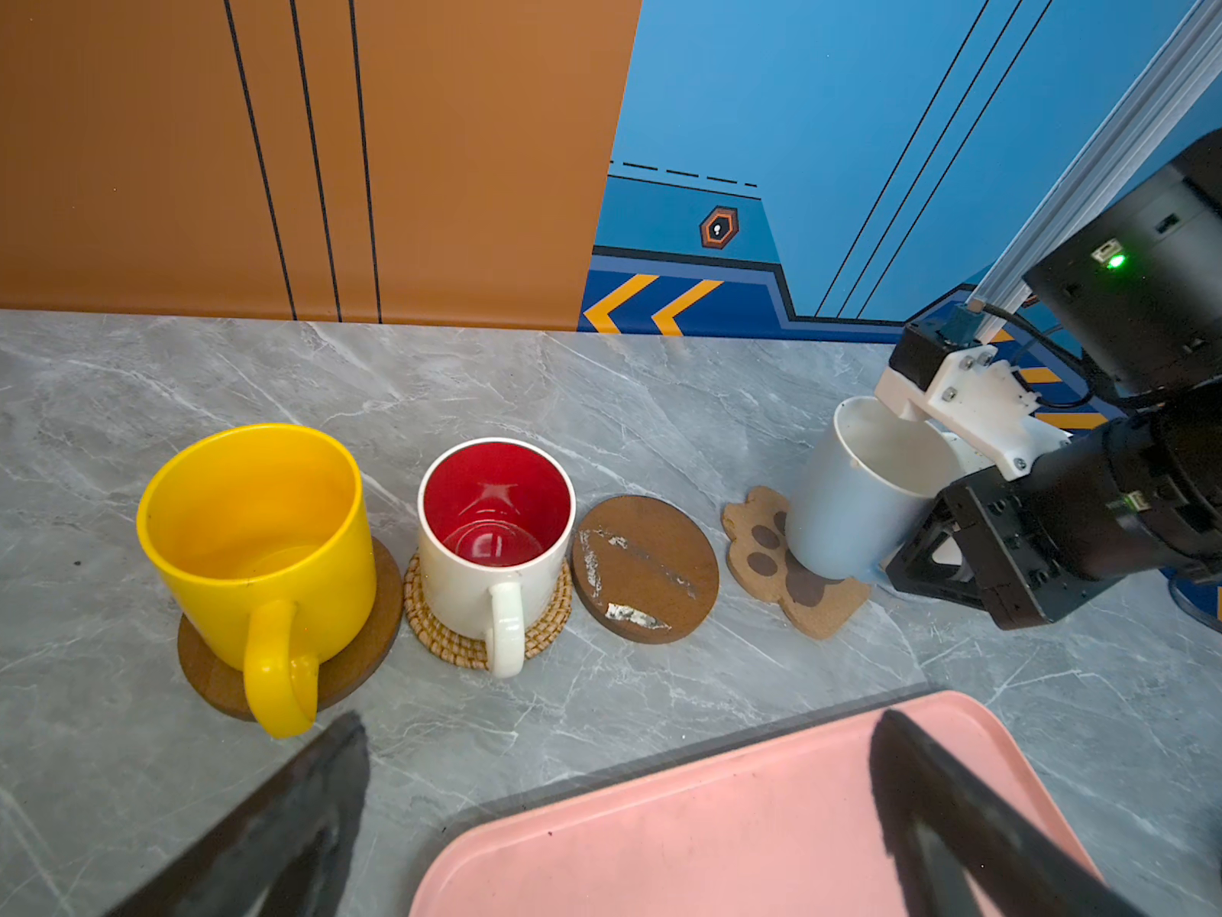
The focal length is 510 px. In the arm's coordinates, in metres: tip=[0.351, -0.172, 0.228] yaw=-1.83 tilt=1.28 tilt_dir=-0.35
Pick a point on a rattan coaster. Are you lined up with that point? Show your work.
Rattan coaster: at (463, 651)
Where the gripper would land if it went straight down: (495, 911)
Offset right in the image ≈ -0.036 m
Offset up in the image ≈ 0.109 m
Image right, in the arm's axes = (cos(yaw), sin(yaw)) = (cos(-1.83), sin(-1.83)) = (-0.256, -0.967)
Image up, in the arm's axes = (-sin(yaw), cos(yaw)) = (0.967, -0.256)
Move = offset right · image right + offset up · image up = -0.036 · (-0.256, -0.967) + 0.109 · (0.967, -0.256) = (0.115, 0.007) m
New position = tip + move = (0.351, -0.172) + (0.115, 0.007) = (0.466, -0.165) m
Length of the move = √(0.115² + 0.007²) = 0.115 m
Lined up (within 0.02 m)? 0.115 ≥ 0.02, so no
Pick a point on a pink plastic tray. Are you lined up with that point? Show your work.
Pink plastic tray: at (743, 832)
Where the gripper would land if it went straight down: (495, 911)
Offset right in the image ≈ 0.129 m
Offset up in the image ≈ 0.032 m
Image right, in the arm's axes = (cos(yaw), sin(yaw)) = (cos(-1.83), sin(-1.83)) = (-0.256, -0.967)
Image up, in the arm's axes = (-sin(yaw), cos(yaw)) = (0.967, -0.256)
Move = offset right · image right + offset up · image up = 0.129 · (-0.256, -0.967) + 0.032 · (0.967, -0.256) = (-0.002, -0.133) m
New position = tip + move = (0.351, -0.172) + (-0.002, -0.133) = (0.349, -0.305) m
Length of the move = √((-0.002)² + (-0.133)²) = 0.133 m
Lined up (within 0.02 m)? 0.133 ≥ 0.02, so no
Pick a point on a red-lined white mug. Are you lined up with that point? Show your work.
Red-lined white mug: at (494, 501)
Where the gripper would land if it went straight down: (495, 911)
Offset right in the image ≈ -0.034 m
Offset up in the image ≈ 0.183 m
Image right, in the arm's axes = (cos(yaw), sin(yaw)) = (cos(-1.83), sin(-1.83)) = (-0.256, -0.967)
Image up, in the arm's axes = (-sin(yaw), cos(yaw)) = (0.967, -0.256)
Move = offset right · image right + offset up · image up = -0.034 · (-0.256, -0.967) + 0.183 · (0.967, -0.256) = (0.186, -0.014) m
New position = tip + move = (0.351, -0.172) + (0.186, -0.014) = (0.537, -0.186) m
Length of the move = √(0.186² + (-0.014)²) = 0.187 m
Lined up (within 0.02 m)? 0.187 ≥ 0.02, so no
